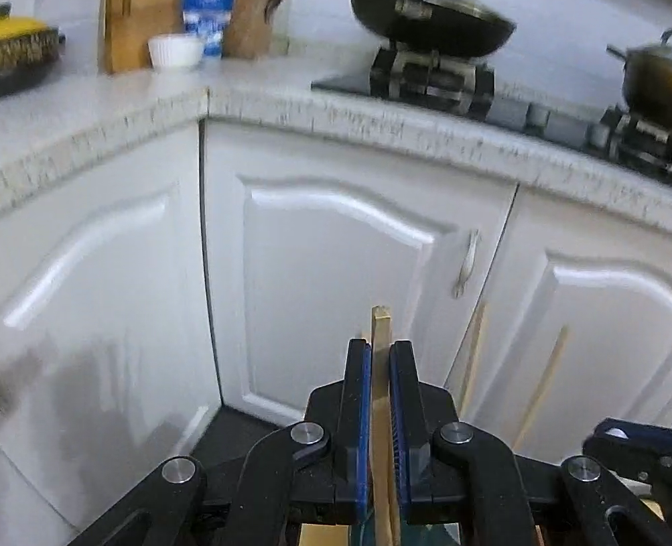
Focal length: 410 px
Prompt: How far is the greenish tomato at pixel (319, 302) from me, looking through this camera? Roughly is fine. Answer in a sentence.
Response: This image doesn't seem to have a greenish tomato in it.

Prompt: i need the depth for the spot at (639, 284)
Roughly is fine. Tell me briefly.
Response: Roughly 48 centimeters from the viewpoint.

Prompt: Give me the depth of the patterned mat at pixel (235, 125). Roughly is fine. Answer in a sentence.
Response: This photo doesn't show any patterned mat.

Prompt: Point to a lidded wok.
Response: (429, 13)

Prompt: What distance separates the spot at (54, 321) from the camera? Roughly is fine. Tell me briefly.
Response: Estimated at 38 centimeters.

